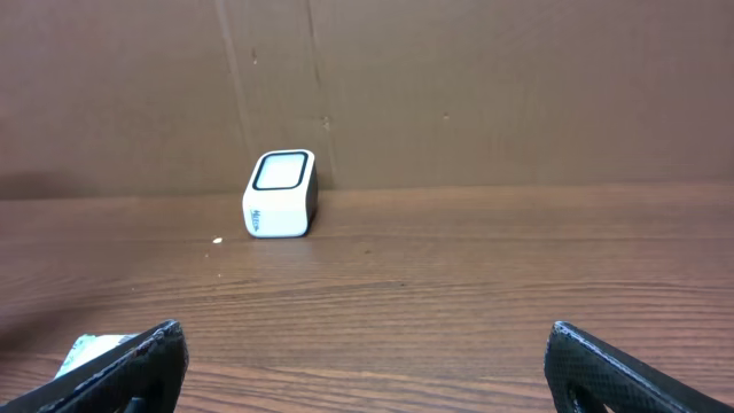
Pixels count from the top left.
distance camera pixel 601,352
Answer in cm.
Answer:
7.4
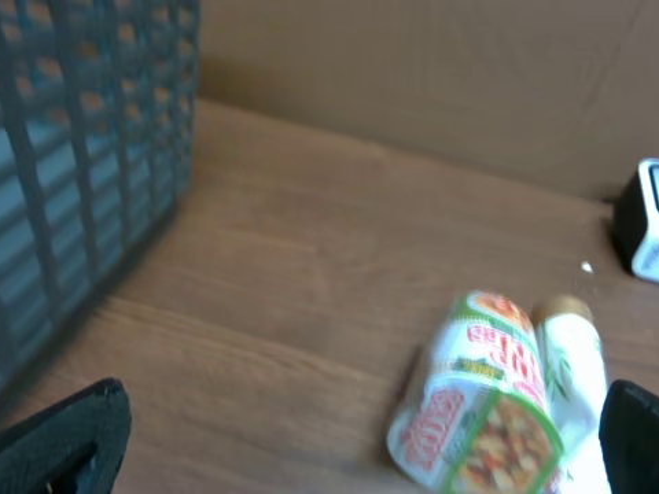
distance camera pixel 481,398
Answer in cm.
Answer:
21.9
